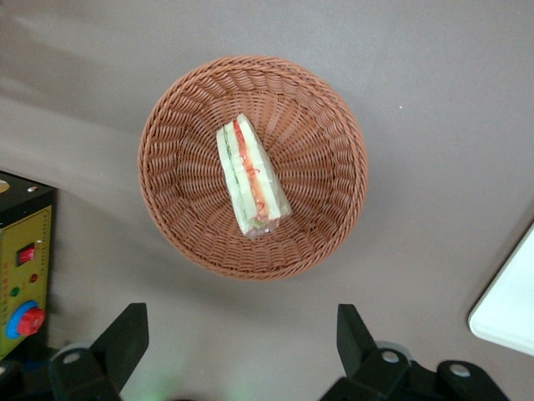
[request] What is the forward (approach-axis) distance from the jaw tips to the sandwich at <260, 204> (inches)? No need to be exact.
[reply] 8 in
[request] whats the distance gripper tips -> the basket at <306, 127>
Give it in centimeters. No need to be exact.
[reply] 31 cm
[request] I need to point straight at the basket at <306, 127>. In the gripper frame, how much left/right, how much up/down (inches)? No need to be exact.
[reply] right by 2 in, up by 4 in
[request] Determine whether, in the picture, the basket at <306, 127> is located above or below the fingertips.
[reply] above
